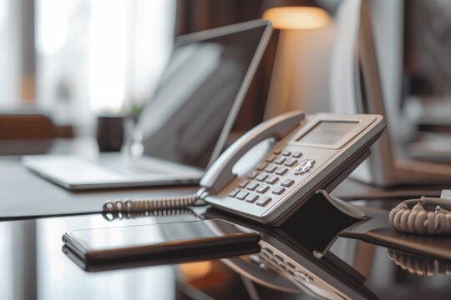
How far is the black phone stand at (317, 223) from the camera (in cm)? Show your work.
Opposite edges: (300, 245), (345, 201)
Real span ≈ 7.2 cm
Span in pixels = √((345 - 300)² + (245 - 201)²) = 63 px
Focal length ≈ 540 px
Distance = focal length · real span / span in pixels = 540 · 7.2 / 63 = 61.7 cm
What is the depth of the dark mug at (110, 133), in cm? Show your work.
Opposite edges: (110, 115), (110, 151)
Real span ≈ 10.7 cm
Span in pixels = 151 - 115 = 36 px
Distance = focal length · real span / span in pixels = 540 · 10.7 / 36 = 160.5 cm
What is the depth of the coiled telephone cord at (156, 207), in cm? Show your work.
Opposite edges: (102, 211), (199, 201)
Real span ≈ 12.6 cm
Span in pixels = √((199 - 102)² + (211 - 201)²) = 98 px
Distance = focal length · real span / span in pixels = 540 · 12.6 / 98 = 69.4 cm
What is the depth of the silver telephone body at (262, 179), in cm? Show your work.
Opposite edges: (104, 211), (383, 118)
Real span ≈ 36.1 cm
Span in pixels = √((383 - 104)² + (211 - 118)²) = 294 px
Distance = focal length · real span / span in pixels = 540 · 36.1 / 294 = 66.3 cm
